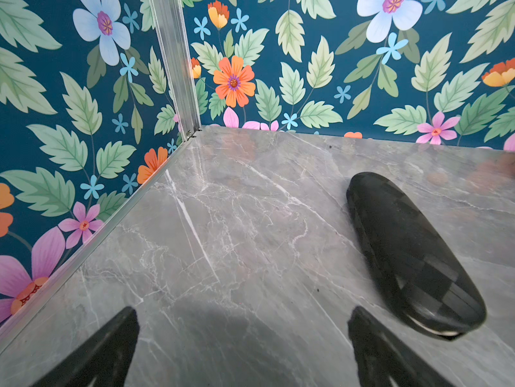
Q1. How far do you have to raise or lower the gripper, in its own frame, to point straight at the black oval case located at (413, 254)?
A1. Down 2.9cm

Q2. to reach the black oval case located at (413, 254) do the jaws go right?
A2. Yes

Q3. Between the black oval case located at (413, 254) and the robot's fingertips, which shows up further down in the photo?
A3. The robot's fingertips

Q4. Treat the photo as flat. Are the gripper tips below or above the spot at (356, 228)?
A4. Below

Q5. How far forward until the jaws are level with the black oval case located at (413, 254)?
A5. 7.0cm

